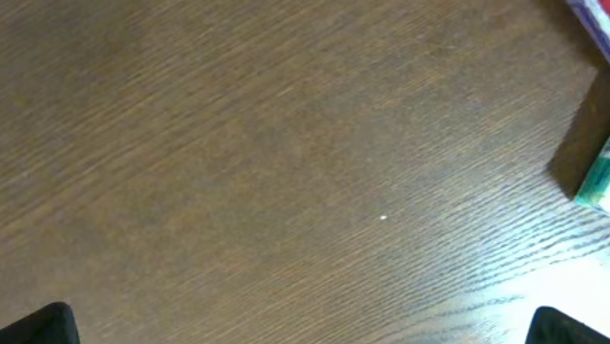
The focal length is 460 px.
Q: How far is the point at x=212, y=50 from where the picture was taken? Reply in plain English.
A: The point at x=212, y=50 sits about 24.4 cm away.
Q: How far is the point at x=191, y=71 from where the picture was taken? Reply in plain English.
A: The point at x=191, y=71 sits about 24.5 cm away.
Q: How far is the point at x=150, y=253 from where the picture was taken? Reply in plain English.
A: The point at x=150, y=253 sits about 25.7 cm away.
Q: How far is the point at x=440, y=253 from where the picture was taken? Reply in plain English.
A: The point at x=440, y=253 sits about 26.1 cm away.
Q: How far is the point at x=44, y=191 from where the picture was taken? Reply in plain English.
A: The point at x=44, y=191 sits about 25.2 cm away.
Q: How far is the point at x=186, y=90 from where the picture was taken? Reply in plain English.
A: The point at x=186, y=90 sits about 24.7 cm away.
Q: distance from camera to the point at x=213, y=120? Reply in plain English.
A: I'd say 24.9 cm.
